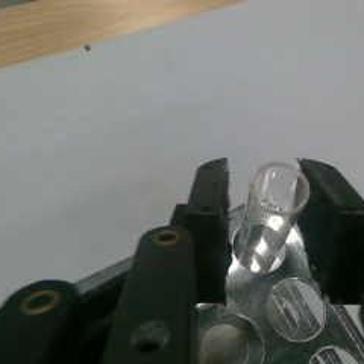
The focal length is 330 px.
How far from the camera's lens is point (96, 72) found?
0.836 feet

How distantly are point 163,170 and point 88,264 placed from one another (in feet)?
0.228

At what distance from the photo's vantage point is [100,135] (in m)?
0.227

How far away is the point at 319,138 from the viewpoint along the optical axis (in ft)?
0.714

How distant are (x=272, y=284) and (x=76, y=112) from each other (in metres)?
0.189

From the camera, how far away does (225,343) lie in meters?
0.090

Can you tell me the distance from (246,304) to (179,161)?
134 millimetres

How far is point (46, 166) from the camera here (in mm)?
218

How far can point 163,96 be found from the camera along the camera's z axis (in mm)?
241

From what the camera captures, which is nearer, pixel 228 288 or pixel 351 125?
pixel 228 288

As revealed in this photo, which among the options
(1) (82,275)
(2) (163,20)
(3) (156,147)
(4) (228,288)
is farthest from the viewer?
(2) (163,20)

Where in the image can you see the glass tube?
[273, 217]

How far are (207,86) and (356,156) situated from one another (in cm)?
11.8

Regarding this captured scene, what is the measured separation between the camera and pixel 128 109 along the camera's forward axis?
0.776ft

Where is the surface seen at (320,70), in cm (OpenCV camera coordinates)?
(11.0, -8.9, 24.8)

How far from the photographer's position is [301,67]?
250mm

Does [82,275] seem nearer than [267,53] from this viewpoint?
Yes

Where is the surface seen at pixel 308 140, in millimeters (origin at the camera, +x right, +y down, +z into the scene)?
(88, -29, 218)
